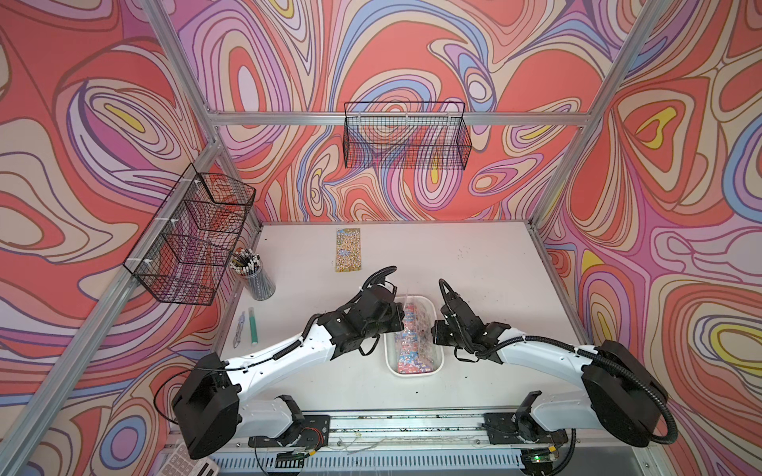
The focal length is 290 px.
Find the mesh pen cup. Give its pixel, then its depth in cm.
(261, 290), 96.0 cm
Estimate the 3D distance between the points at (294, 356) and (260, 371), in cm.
5.6
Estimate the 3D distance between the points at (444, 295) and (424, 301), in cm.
25.5
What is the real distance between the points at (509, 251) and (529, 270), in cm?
10.1
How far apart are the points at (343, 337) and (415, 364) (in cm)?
35.6
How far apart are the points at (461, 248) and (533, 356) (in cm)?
64.1
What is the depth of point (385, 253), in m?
1.12
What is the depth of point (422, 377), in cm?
82.3
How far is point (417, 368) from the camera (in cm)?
81.5
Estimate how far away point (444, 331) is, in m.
0.78
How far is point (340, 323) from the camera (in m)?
0.58
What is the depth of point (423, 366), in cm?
82.0
